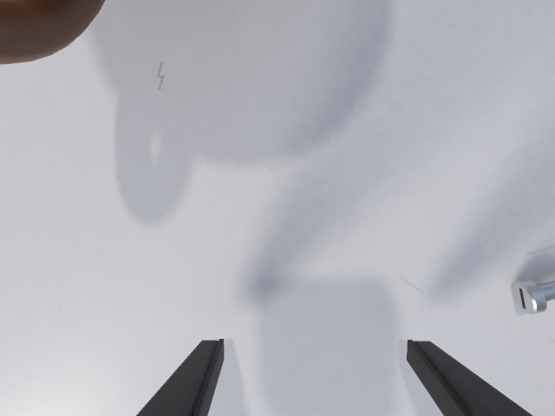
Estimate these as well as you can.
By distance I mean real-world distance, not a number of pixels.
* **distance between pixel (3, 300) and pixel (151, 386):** 5.1 centimeters
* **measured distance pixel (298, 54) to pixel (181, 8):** 3.3 centimeters
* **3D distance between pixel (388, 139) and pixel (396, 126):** 0.4 centimeters
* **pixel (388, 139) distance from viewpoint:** 9.7 centimeters
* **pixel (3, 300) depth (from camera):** 10.3 centimeters
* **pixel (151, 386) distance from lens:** 10.8 centimeters
